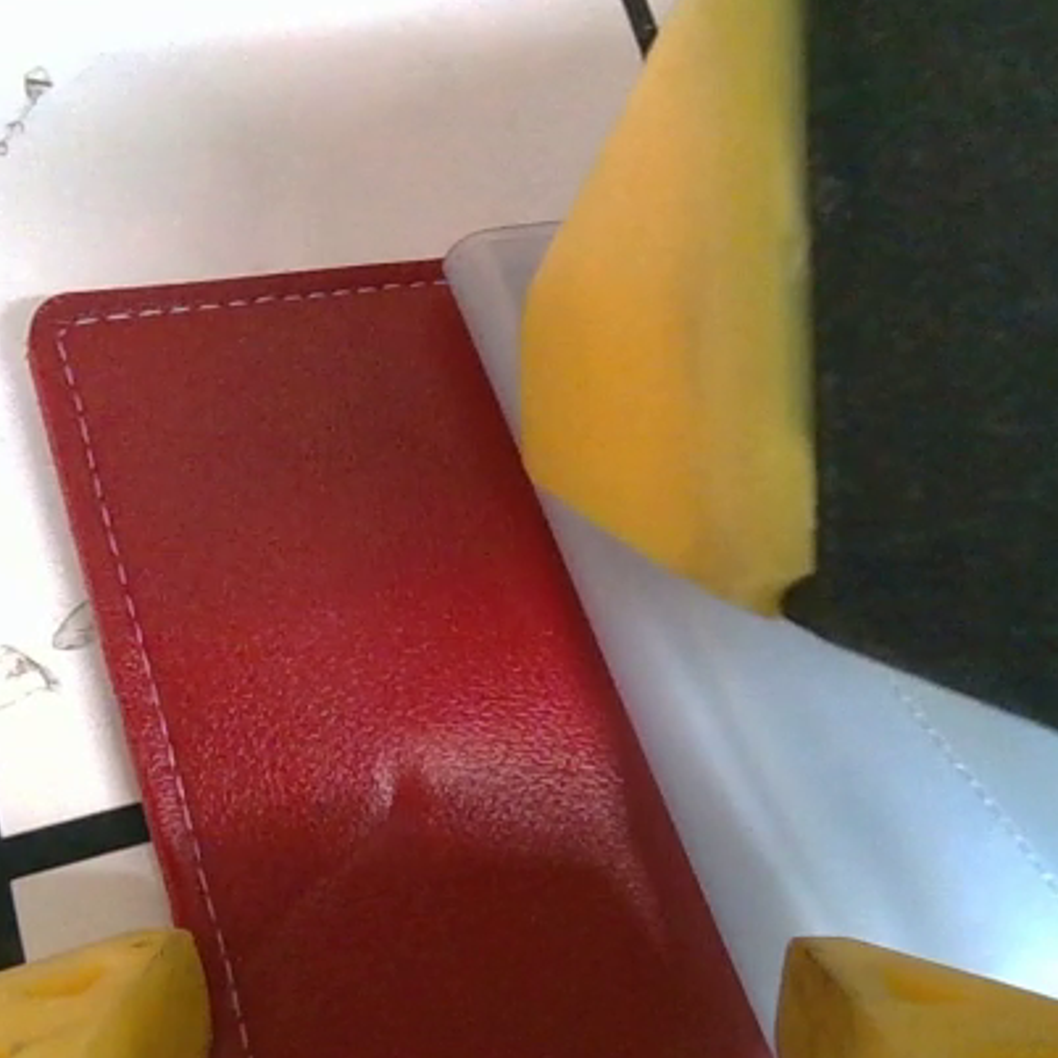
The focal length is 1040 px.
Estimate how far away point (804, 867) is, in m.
0.104
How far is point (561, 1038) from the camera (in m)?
0.100
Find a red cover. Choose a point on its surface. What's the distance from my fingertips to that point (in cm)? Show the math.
Where the fingertips would meet: at (489, 985), depth ≈ 9.4 cm
Red cover: at (488, 1027), depth ≈ 9.9 cm
Forward = object depth - fingertip depth = 9.9 - 9.4 = 0.5 cm
Right of the fingertips ≈ 0.0 cm
Down from the fingertips ≈ 0.6 cm
Total distance = sqrt(forward^2 + right^2 + down^2) = sqrt(0.5^2 + 0.0^2 + 0.6^2) = 0.8 cm
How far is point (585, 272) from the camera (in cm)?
6.7
